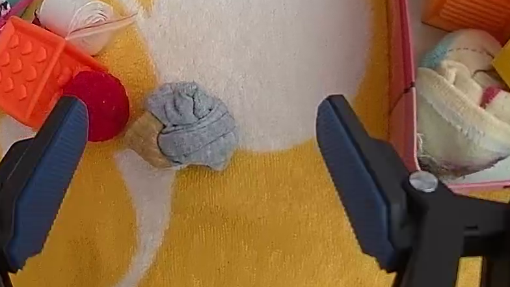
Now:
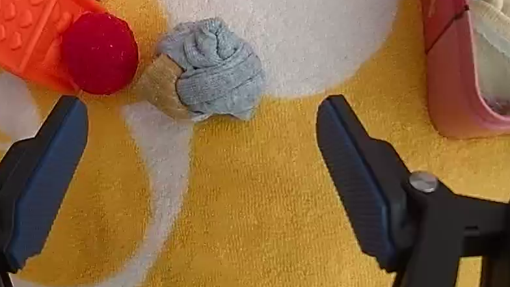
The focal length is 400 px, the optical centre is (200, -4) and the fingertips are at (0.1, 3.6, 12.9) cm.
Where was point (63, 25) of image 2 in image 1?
[63, 79]
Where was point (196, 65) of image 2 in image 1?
[175, 123]
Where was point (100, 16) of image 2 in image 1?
[95, 74]
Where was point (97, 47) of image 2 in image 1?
[92, 101]
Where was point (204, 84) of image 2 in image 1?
[181, 139]
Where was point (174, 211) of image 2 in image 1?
[155, 244]
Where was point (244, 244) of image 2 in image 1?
[215, 277]
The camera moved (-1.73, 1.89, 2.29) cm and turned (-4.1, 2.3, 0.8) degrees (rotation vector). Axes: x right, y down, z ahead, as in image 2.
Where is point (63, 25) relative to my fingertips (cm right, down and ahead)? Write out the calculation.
Match in image 1: (63, 79)
Lens distortion: too large to triangulate
Depth ~ 19.1 cm
Right of the camera ~ -6.8 cm
Down from the camera ~ 1.4 cm
From the fingertips = (right, down, depth) - fingertips = (-6.8, 1.4, 19.1) - (0.1, 3.6, 12.9) = (-6.9, -2.2, 6.2) cm
Between the fingers? no
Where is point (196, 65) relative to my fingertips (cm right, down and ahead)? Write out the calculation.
Match in image 1: (175, 123)
Lens distortion: small
With the camera's turn undone = (175, 123) rotated by (4.1, -2.3, -0.8) degrees = (161, 93)
Parallax in x = 161 - 196 = -35 px
Pixels from centre = 161 - 200 = -39 px
Depth = (focal length * move right - pixels from centre * move ahead) / parallax = (400 * (-1.73) - (-39) * 2.29) / (-35) = (-692 - (-89.31)) / (-35) = -602.69 / (-35) = 17.2 cm
Right of the camera = (x - centre x) * depth / focal length = (196 - 200) * 17.2 / 400 = -0.2 cm
Down from the camera = (y - centre y) * depth / focal length = (65 - (-4)) * 17.2 / 400 = 3.0 cm
From the fingertips = (right, down, depth) - fingertips = (-0.2, 3.0, 17.2) - (0.1, 3.6, 12.9) = (-0.3, -0.6, 4.3) cm
Between the fingers? no
